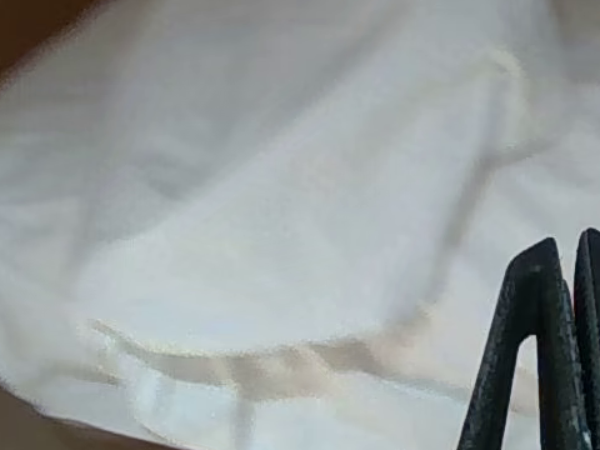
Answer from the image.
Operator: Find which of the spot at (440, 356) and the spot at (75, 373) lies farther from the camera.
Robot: the spot at (75, 373)
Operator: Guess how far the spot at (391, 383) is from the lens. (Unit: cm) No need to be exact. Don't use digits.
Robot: sixty-three centimetres
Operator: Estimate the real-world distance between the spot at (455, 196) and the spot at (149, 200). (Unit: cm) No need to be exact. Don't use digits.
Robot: twenty-one centimetres
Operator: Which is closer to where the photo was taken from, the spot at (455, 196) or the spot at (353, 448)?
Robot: the spot at (455, 196)
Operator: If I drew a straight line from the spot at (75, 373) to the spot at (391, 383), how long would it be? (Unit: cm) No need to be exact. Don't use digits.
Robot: thirty-nine centimetres
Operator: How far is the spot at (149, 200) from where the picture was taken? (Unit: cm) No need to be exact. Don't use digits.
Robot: sixty centimetres
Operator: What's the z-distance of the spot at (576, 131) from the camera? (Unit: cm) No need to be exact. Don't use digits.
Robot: fifty-nine centimetres
